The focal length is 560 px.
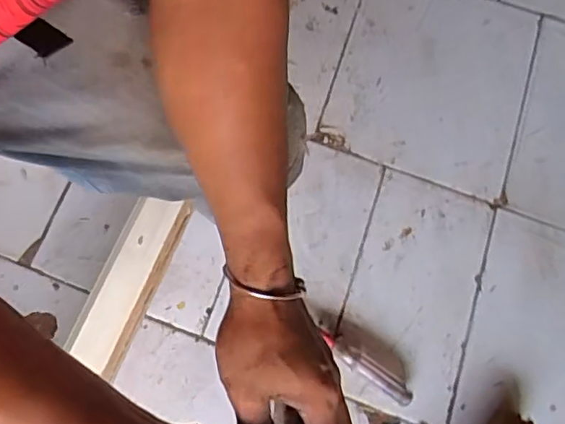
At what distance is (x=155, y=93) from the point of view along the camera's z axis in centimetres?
41.8

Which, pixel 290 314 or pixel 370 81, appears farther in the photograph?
pixel 370 81

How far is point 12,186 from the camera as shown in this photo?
0.711 metres

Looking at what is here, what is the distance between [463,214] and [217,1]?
53.7 cm

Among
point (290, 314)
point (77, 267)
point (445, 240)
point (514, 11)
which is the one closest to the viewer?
point (290, 314)

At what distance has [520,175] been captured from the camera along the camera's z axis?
0.825m

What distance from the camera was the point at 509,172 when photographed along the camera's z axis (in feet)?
2.711

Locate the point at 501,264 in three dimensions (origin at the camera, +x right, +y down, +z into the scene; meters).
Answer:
(0.268, 0.061, 0.788)

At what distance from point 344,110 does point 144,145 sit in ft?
1.460

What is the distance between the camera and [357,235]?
2.541 ft

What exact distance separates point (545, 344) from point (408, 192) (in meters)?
0.239

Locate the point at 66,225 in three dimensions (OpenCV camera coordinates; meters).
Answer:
(-0.288, 0.016, 0.710)

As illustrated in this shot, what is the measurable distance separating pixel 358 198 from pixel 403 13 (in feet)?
0.988

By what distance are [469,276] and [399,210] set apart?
0.117 m

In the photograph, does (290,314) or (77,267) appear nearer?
(290,314)

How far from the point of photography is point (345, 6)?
851mm

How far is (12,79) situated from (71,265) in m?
0.358

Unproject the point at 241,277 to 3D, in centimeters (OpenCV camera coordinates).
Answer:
(-3.0, 4.1, 38.1)

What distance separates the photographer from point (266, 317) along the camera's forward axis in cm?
37.9

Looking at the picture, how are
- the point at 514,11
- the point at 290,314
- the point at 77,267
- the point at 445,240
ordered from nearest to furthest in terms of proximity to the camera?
the point at 290,314 → the point at 77,267 → the point at 445,240 → the point at 514,11

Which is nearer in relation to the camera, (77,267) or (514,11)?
(77,267)

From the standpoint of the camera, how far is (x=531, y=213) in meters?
0.813

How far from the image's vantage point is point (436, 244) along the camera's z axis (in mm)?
787
